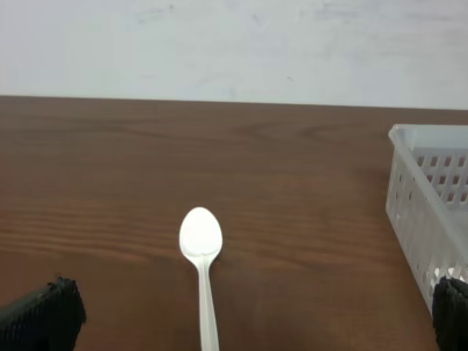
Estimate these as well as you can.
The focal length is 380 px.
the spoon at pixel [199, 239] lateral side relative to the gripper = Left.
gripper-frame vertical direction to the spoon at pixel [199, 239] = Down.
